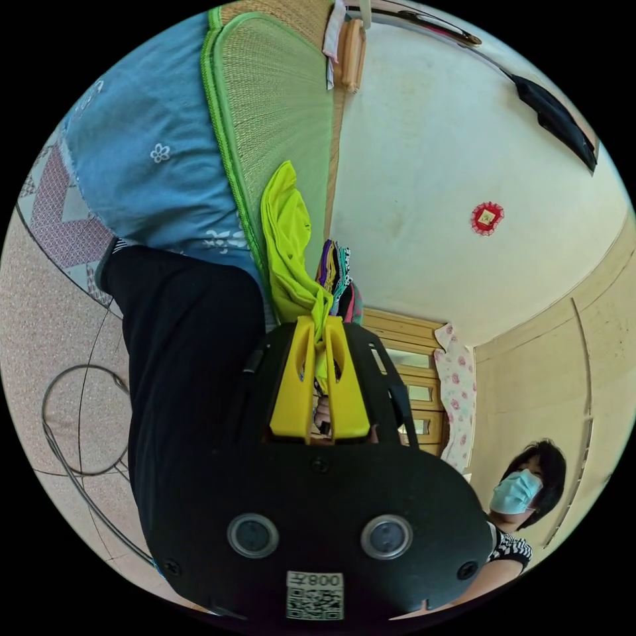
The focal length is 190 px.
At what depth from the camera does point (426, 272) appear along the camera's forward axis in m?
1.559

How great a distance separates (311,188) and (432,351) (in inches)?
86.24

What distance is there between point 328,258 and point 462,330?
235.7 centimetres

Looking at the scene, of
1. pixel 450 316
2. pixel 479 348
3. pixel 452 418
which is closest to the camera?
pixel 452 418

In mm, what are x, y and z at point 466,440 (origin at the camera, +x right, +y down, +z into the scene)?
(1634, 1321, 1435)

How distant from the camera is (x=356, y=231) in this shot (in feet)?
4.467

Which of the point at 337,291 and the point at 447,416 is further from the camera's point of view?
the point at 447,416

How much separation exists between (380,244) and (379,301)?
842mm

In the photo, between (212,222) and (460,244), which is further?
(460,244)

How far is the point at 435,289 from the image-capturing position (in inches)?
67.59

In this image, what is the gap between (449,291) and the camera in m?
1.684

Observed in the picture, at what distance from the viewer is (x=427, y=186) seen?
879 millimetres

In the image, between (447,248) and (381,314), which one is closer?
(447,248)

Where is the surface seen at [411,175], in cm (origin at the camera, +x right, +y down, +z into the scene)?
(56.3, -90.5, 85.5)

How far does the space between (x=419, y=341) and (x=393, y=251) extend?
46.51 inches

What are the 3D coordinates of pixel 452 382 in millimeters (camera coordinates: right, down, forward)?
(1559, 706, 1806)

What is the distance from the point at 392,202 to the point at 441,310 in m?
1.518

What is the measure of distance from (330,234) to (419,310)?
56.54 inches

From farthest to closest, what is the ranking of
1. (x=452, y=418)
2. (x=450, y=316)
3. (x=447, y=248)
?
(x=450, y=316), (x=452, y=418), (x=447, y=248)

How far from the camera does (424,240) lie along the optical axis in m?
1.265

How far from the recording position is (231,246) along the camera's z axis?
0.833ft

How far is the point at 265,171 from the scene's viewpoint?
22.4cm

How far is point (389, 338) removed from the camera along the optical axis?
6.778 feet
